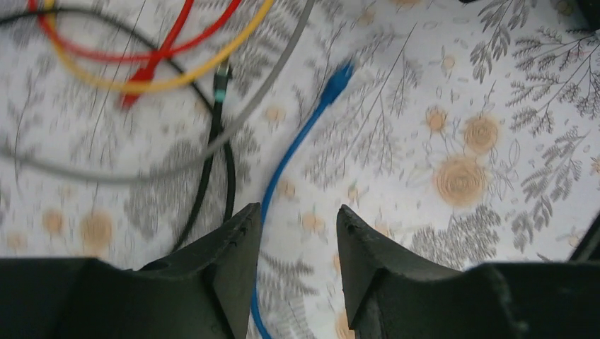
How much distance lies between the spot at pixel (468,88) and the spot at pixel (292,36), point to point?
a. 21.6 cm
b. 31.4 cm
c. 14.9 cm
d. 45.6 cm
c.
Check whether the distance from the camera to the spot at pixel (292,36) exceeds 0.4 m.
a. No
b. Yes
a.
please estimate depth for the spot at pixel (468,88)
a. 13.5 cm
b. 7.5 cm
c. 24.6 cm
c.
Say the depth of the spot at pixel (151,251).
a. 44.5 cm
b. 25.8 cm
b.
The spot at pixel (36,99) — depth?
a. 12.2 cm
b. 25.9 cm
b.
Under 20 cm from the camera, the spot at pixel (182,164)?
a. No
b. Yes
a.
